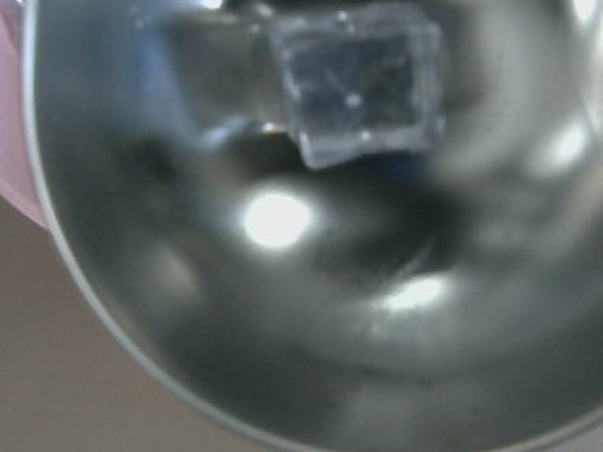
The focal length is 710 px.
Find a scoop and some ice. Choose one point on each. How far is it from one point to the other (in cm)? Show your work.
Scoop: pixel (406, 317), depth ≈ 10.8 cm
Ice: pixel (362, 68), depth ≈ 11.2 cm
Gap in the image plane ≈ 4.0 cm
Depth gap = 11.2 - 10.8 = 0.4 cm
Straight-line distance = √(gap in the image plane² + depth gap²) = √(4.0² + 0.4²) = 4.0 cm
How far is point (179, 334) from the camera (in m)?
0.10
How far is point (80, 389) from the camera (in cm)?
30.4
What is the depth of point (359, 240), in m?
0.11
